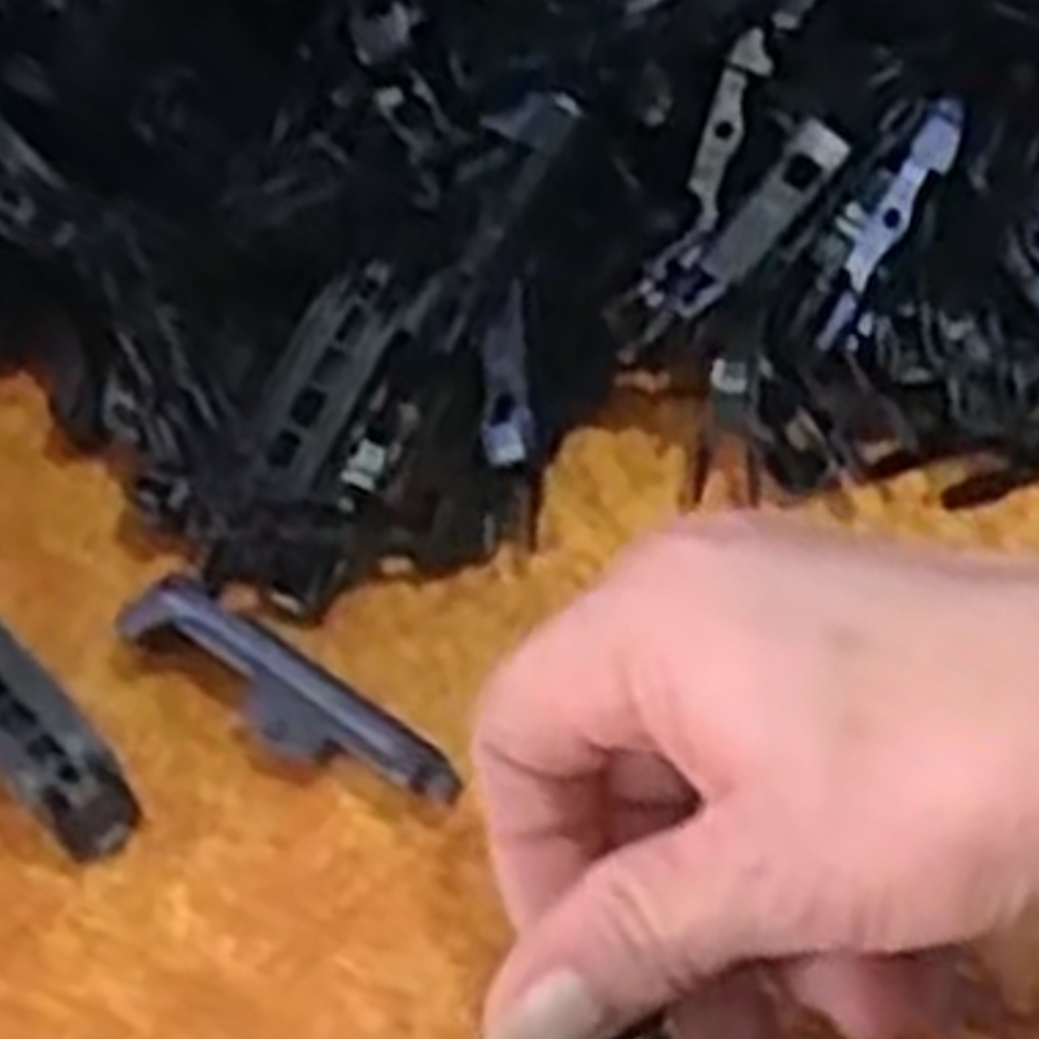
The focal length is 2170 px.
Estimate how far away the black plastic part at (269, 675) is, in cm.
40.6
